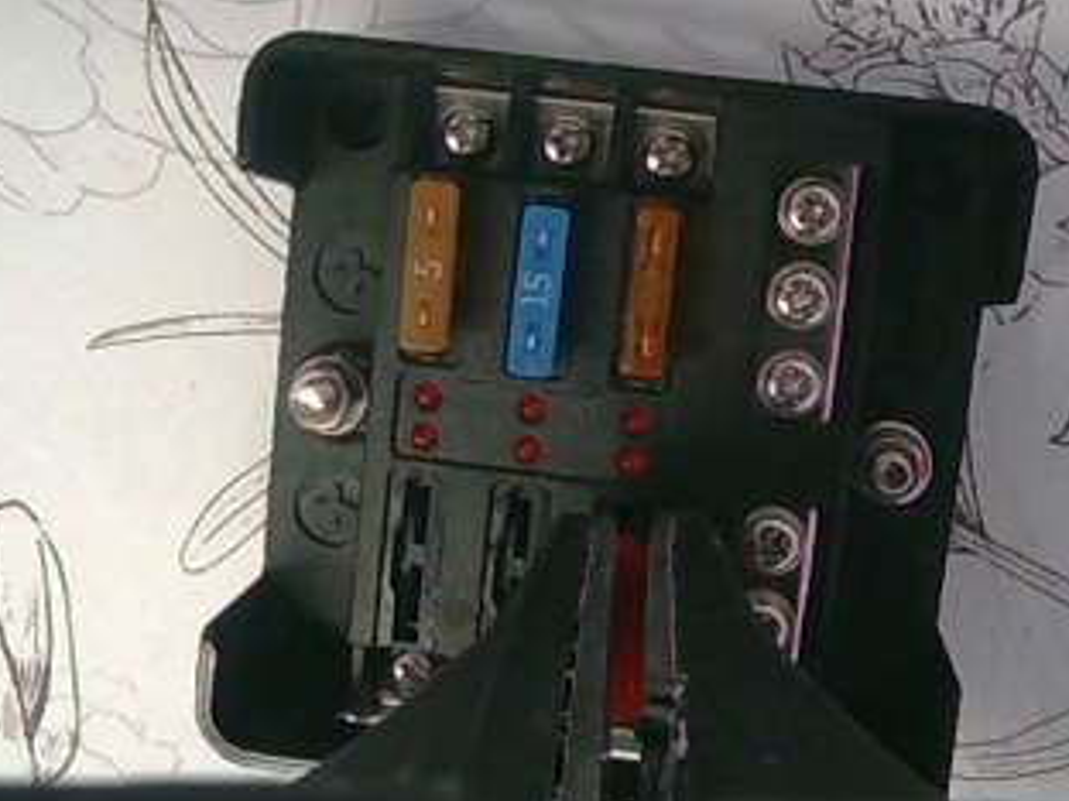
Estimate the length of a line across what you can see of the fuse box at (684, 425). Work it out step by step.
True size ≈ 8.2 cm
Edges: (282, 397), (962, 445)
Size in pixels = √((962 − 282)² + (445 − 397)²) = 682 px
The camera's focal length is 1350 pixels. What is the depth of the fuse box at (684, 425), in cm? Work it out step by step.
Distance from the camera = focal length × true size / size in pixels = 1350 × 8.2 / 682 = 16.2 cm
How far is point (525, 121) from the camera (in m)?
0.15
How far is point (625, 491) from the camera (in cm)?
15.8
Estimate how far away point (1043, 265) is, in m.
0.18
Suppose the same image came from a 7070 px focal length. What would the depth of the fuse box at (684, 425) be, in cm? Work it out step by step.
Distance from the camera = focal length × true size / size in pixels = 7070 × 8.2 / 682 = 85.0 cm
